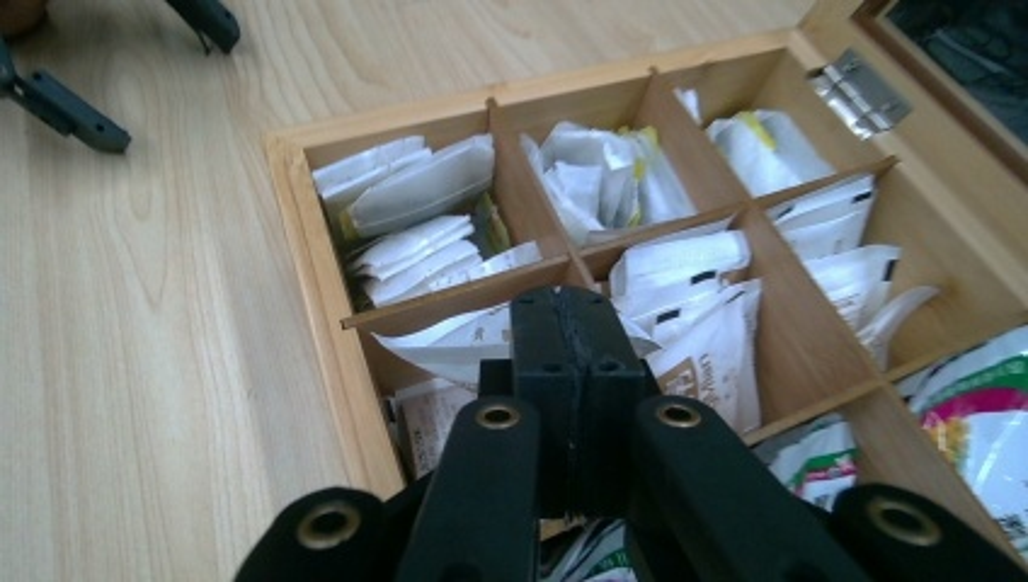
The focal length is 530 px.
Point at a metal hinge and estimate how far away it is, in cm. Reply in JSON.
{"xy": [866, 103], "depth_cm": 21.4}
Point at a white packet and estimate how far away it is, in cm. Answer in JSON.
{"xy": [777, 163], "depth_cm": 22.4}
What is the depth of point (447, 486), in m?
0.06
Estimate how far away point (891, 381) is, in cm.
15.4
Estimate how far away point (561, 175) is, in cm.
19.5
